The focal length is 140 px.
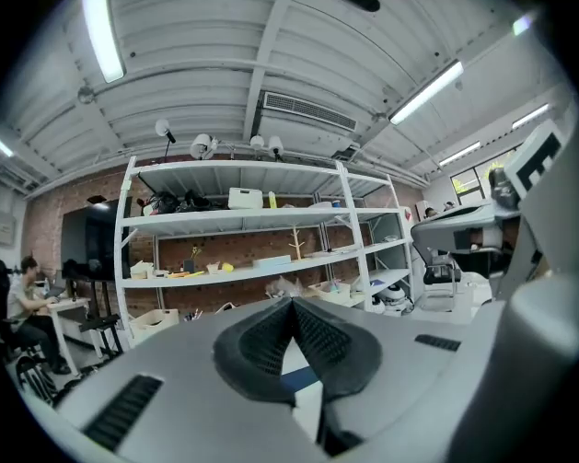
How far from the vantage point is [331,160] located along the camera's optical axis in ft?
6.80

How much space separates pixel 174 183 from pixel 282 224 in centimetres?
113.0

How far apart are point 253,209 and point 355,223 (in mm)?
947

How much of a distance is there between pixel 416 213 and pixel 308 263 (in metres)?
4.32

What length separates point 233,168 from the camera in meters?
1.05

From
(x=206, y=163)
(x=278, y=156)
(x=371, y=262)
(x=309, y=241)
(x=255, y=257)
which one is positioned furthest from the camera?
(x=371, y=262)

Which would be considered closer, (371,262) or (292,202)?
(292,202)

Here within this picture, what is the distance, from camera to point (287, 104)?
116.3 centimetres

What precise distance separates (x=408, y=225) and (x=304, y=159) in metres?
1.90

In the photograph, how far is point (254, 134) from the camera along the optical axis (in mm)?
1620

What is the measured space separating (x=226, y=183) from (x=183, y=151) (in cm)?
93.7

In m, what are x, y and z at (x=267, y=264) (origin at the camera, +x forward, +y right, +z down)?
(0.958, -0.156, 0.234)

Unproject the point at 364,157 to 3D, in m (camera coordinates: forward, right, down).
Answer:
(2.060, 1.302, -1.276)

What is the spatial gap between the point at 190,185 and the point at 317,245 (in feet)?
5.32

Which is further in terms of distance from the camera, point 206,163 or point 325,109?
point 325,109

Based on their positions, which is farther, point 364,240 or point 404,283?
point 364,240

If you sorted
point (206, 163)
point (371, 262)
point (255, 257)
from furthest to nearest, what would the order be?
point (371, 262) → point (255, 257) → point (206, 163)

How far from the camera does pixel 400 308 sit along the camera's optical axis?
1294 mm

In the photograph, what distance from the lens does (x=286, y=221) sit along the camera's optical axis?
1343 mm

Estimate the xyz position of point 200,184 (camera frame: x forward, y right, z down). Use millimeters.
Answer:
(1166, -857, -450)

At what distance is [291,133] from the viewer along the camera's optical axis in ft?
5.04

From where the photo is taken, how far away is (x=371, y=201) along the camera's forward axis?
243.6 centimetres

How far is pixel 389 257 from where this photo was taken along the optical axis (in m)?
1.85
